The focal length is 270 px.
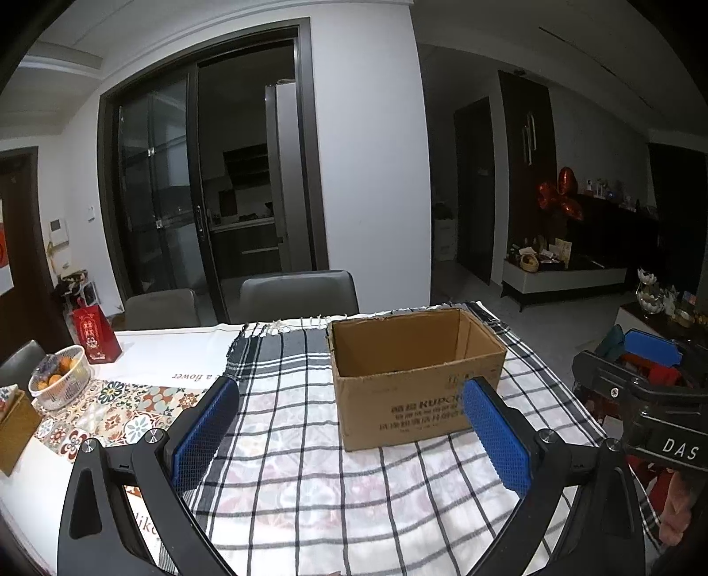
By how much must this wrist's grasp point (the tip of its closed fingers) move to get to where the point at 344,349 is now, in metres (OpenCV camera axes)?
(-0.010, 0.047, 0.323)

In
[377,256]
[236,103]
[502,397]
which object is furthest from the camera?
[236,103]

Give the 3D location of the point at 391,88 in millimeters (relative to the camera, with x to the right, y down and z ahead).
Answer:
(219, -1145, 1125)

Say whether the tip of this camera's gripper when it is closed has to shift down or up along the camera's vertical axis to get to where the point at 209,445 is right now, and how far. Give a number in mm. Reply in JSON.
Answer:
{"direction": "down", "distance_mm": 17}

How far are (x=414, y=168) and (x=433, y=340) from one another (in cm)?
118.1

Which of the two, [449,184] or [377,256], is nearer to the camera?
[377,256]

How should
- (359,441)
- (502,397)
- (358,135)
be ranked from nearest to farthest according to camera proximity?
(359,441) → (502,397) → (358,135)

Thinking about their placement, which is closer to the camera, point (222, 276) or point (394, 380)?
point (394, 380)

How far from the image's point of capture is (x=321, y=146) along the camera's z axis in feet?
4.10

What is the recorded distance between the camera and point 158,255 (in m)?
1.51

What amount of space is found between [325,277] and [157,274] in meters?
1.49

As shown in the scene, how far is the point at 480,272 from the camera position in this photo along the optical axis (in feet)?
9.80

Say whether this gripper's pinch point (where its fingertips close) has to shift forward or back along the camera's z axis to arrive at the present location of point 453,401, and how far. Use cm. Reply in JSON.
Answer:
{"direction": "forward", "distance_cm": 20.8}

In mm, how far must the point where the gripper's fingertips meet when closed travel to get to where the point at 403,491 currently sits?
283

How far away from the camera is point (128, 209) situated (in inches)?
53.28

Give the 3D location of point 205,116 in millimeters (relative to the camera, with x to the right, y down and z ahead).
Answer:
(-1972, -2500, 2667)

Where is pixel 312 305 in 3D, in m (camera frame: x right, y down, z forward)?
(-0.116, 0.012, 0.820)

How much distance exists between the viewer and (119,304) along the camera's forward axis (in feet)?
4.85

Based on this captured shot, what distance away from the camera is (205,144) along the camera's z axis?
2865mm

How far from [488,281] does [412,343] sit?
9.028 ft

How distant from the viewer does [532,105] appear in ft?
5.50

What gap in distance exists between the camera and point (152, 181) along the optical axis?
130.4 cm

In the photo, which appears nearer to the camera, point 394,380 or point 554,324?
point 394,380

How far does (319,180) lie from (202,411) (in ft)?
4.66

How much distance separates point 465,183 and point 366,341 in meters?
3.28

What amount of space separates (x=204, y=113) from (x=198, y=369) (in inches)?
147.54

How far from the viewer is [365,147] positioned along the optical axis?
4.149 ft
